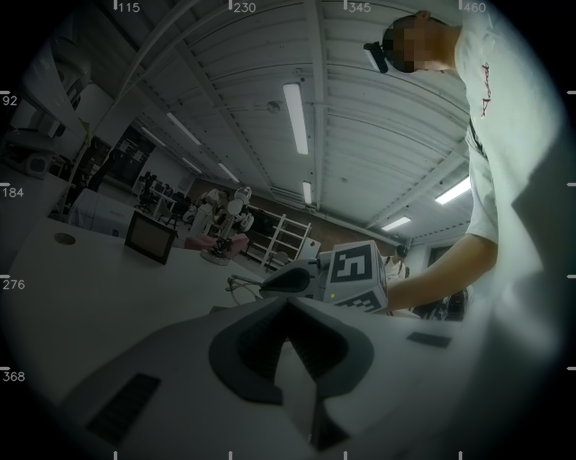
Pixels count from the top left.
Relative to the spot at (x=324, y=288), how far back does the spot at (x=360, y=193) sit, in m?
Approx. 2.92 m
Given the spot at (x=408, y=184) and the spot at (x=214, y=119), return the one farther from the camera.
The spot at (x=214, y=119)
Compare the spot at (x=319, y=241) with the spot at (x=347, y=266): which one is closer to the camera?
The spot at (x=347, y=266)
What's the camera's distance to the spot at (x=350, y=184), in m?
Approx. 2.97 m
